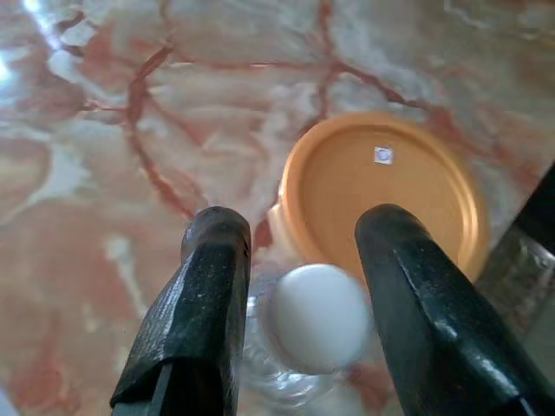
Question: Distance of the surface at (201,204) from camera < 100 millimetres? Yes or no?
Answer: No.

Question: In this picture, how far from the camera is the surface at (257,129), in mm?
Answer: 291 millimetres.

Question: Estimate the true distance between the surface at (395,211) and the surface at (94,123). I need it in mm.
Answer: 253 millimetres.

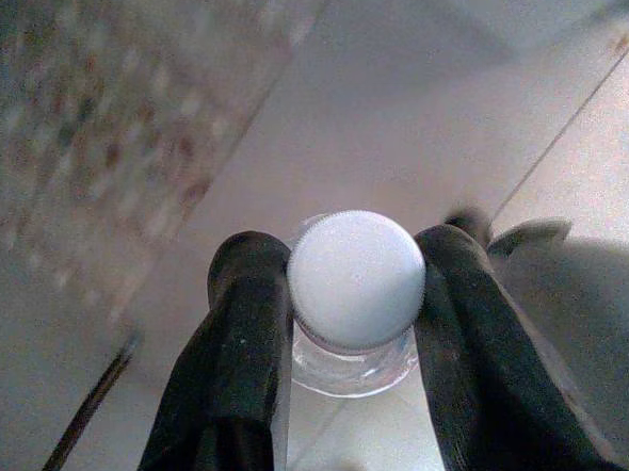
Question: Distance of the surface at (83,182) from camera < 1400 millimetres? Yes or no?
Answer: Yes.

Question: In this picture, how far from the camera is the surface at (279,85), in mm?
Answer: 594 millimetres.

Question: Estimate the true distance between the surface at (277,144) and the surface at (279,85). I need it in mm.
Answer: 80 millimetres.

